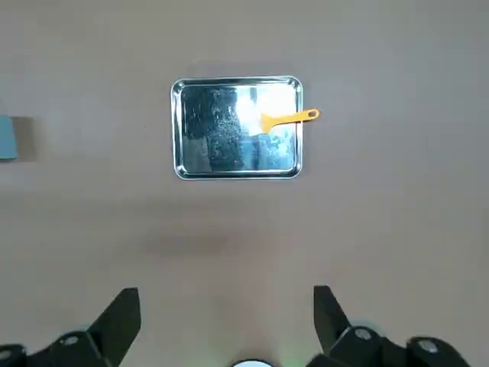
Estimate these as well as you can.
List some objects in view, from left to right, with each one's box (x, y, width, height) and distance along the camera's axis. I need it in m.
blue block: [0, 115, 18, 45], 0.614 m
silver metal tray: [171, 76, 132, 104], 0.621 m
orange spatula: [261, 109, 59, 25], 0.611 m

